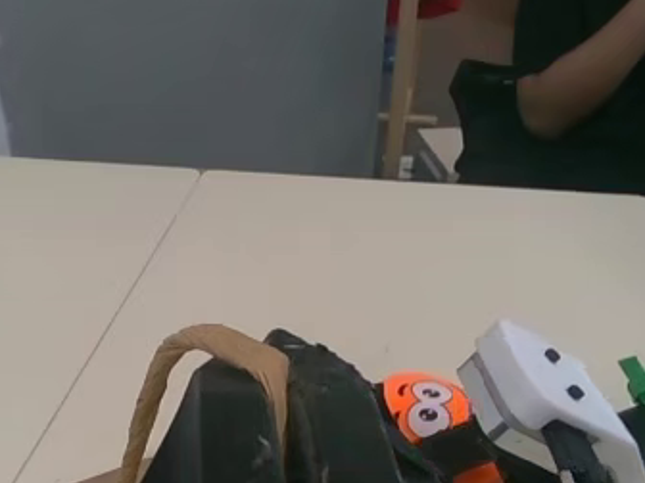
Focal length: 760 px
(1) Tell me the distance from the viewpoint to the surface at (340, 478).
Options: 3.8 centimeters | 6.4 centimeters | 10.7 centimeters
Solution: 6.4 centimeters
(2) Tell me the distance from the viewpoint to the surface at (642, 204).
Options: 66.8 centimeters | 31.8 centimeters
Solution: 66.8 centimeters
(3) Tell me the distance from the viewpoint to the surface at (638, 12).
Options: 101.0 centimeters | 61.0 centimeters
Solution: 101.0 centimeters
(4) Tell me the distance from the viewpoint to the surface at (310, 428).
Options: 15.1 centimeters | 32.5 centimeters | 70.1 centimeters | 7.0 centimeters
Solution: 7.0 centimeters
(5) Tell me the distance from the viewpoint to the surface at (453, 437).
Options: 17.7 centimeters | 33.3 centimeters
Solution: 33.3 centimeters
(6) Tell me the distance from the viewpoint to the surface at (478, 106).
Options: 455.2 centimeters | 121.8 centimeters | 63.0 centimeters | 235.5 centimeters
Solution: 121.8 centimeters
